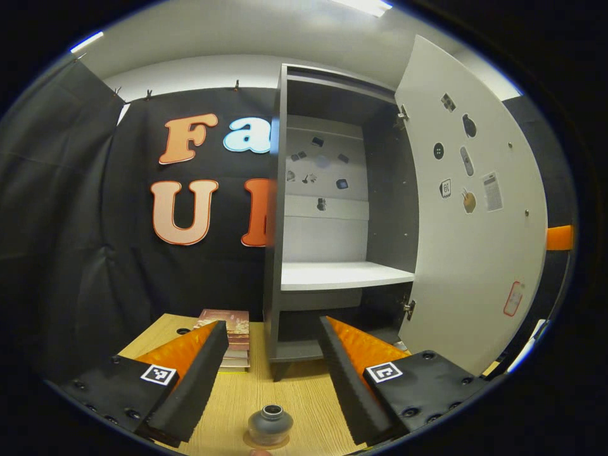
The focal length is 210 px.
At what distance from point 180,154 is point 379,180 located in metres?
0.816

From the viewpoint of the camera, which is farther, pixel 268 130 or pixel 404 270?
pixel 268 130

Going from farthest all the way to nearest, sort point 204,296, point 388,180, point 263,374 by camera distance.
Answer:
1. point 204,296
2. point 388,180
3. point 263,374

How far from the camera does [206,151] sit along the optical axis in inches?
29.13

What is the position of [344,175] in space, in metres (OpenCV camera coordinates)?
(0.150, -0.210, 0.694)

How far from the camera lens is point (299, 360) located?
0.365 metres

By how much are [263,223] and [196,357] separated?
26.97 inches

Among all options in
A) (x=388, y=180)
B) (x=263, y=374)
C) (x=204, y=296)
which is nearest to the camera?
(x=263, y=374)

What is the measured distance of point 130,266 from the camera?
2.130 feet

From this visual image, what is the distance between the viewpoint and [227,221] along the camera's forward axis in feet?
2.403

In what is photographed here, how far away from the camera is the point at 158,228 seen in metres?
0.690

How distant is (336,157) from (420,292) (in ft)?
1.858

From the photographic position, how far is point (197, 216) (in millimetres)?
714

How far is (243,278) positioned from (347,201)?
50.4 centimetres

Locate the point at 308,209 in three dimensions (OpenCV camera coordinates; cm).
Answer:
(1.6, -6.6, 65.3)

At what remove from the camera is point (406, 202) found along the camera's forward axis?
503 millimetres

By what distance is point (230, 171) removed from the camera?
0.750m

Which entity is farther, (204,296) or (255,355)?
(204,296)

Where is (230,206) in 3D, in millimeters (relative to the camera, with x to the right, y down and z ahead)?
(-282, -97, 737)

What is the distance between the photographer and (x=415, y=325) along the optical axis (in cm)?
38.4

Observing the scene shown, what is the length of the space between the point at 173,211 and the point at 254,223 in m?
0.355

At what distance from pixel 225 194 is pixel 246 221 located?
0.153 m
